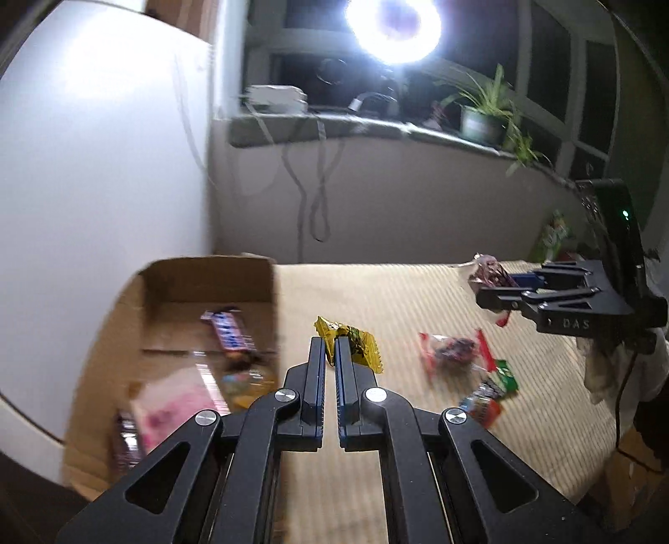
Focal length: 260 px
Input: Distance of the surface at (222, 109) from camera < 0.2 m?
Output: No.
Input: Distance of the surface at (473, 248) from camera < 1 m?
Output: Yes.
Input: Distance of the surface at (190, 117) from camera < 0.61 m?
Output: Yes.
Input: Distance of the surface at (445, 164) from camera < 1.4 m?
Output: Yes.
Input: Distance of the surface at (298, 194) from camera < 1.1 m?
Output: Yes.
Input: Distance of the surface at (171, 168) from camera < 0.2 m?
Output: No.
